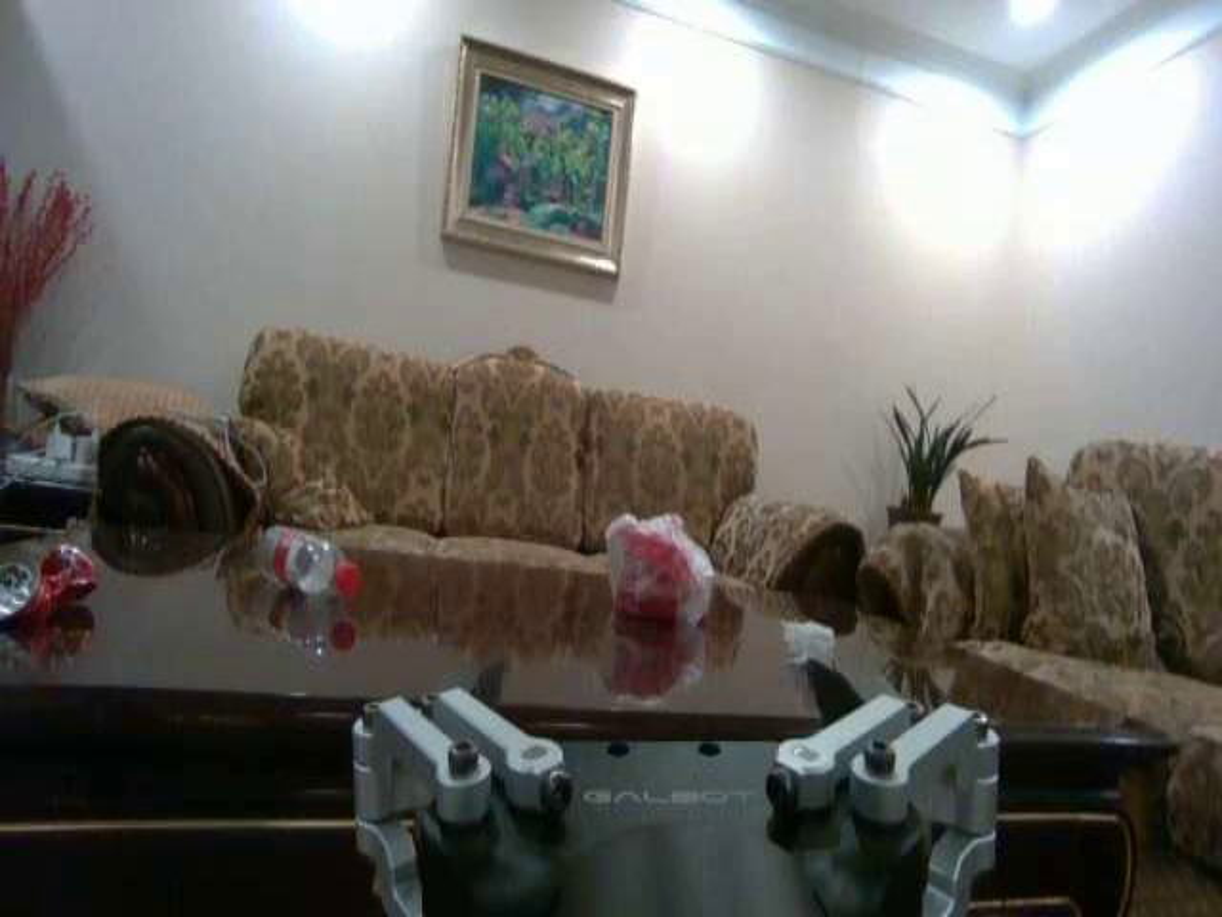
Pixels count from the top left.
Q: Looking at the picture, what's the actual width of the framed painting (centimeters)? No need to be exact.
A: About 80 cm
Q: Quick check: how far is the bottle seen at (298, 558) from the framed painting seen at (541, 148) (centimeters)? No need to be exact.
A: About 221 cm
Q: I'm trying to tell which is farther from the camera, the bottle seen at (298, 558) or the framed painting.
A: The framed painting
